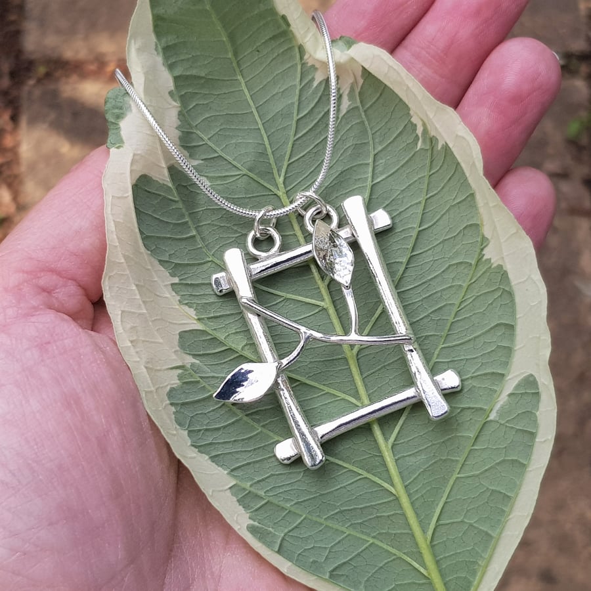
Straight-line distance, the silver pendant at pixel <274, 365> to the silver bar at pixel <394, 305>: 0.021 metres.
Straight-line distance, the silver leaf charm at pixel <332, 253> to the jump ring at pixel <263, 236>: 0.013 metres.
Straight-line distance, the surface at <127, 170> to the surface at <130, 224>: 0.008 metres.
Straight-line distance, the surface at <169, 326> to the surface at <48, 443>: 0.025 metres.
